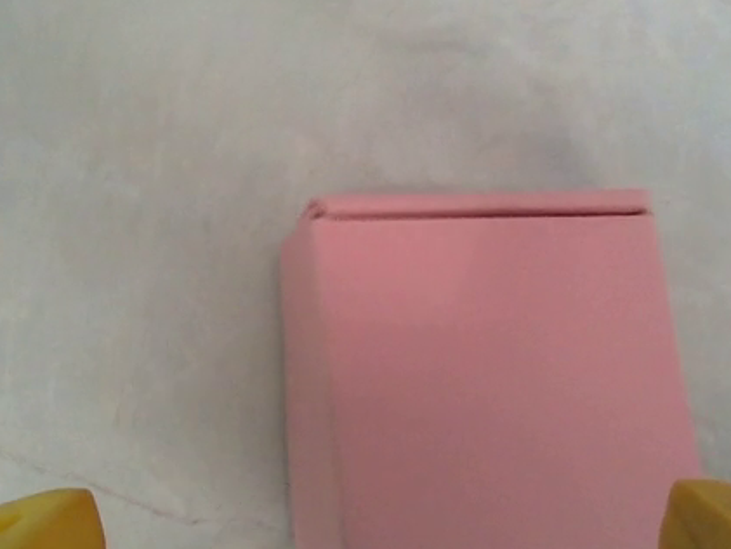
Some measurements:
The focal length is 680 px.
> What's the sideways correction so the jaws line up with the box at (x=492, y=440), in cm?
2.7 cm right
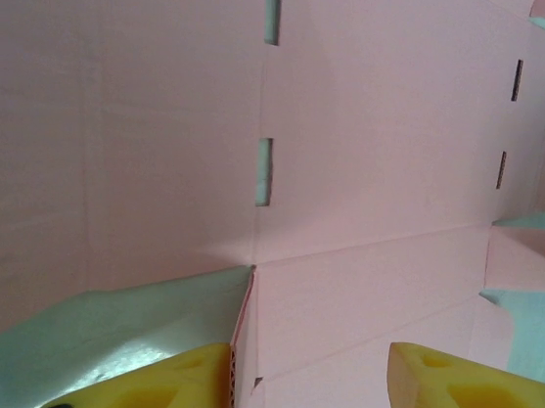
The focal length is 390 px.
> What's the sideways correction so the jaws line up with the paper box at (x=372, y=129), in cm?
2.3 cm right
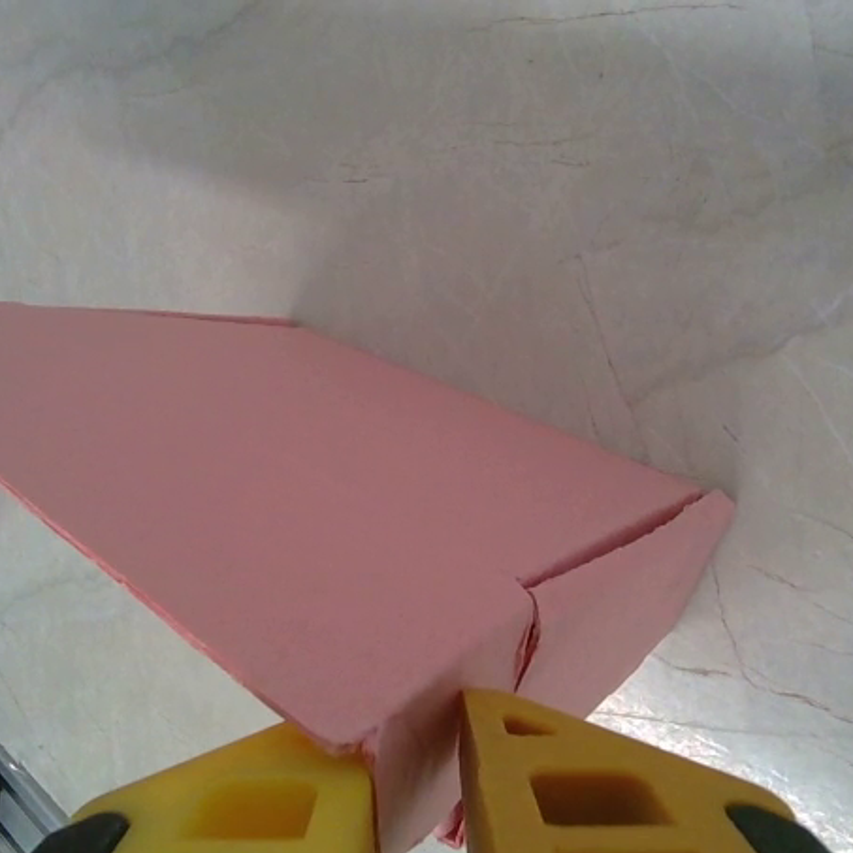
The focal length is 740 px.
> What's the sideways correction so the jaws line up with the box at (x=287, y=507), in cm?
2.1 cm left
